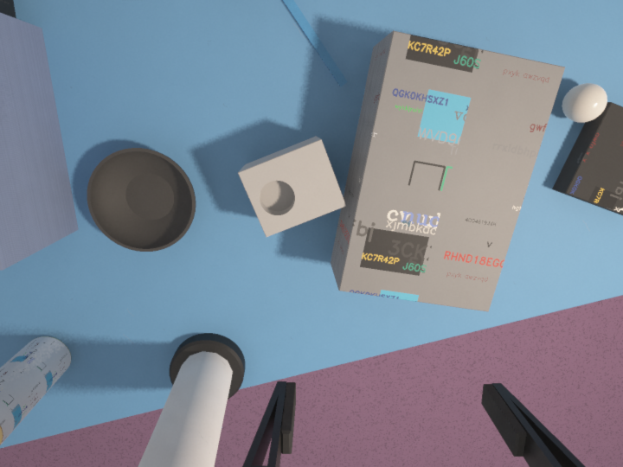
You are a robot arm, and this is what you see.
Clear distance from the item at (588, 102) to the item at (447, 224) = 0.052 meters
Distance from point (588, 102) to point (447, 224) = 0.197 meters
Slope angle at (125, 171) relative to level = 30°
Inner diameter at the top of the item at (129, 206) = 0.103 meters
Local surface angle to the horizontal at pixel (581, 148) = 90°
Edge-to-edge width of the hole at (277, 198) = 0.034 meters
